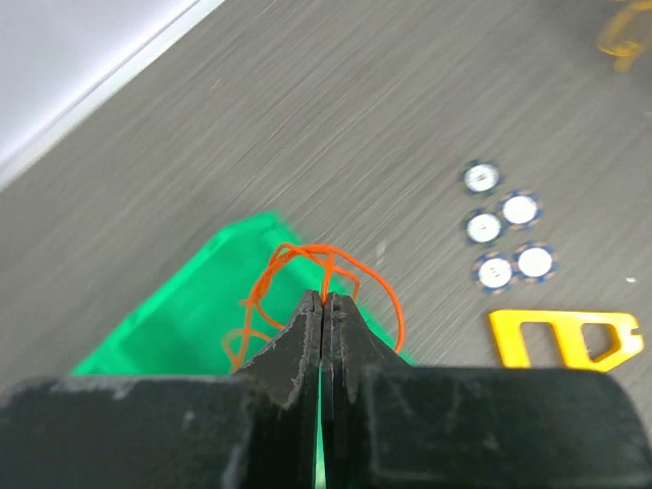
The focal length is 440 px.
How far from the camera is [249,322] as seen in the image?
0.431 metres

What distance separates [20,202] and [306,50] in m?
0.349

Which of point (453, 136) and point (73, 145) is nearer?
point (453, 136)

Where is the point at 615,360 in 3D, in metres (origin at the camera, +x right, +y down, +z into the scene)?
(0.262, 0.104, 0.387)

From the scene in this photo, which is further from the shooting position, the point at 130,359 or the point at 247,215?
the point at 247,215

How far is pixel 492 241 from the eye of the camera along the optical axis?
1.405ft

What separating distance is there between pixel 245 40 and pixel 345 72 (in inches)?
4.72

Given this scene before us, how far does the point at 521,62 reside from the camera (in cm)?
45.9

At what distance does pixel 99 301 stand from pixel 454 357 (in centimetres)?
35.9

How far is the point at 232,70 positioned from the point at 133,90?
0.368ft

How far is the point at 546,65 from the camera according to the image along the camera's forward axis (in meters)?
0.456

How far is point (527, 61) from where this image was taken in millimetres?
458

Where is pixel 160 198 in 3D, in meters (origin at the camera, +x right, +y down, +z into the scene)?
(-0.173, -0.049, 0.466)

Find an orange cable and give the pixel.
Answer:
[325,267]

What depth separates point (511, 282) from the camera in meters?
0.420

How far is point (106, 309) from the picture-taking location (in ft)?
1.477

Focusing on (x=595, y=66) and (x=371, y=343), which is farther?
(x=595, y=66)

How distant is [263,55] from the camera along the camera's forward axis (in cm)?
48.4
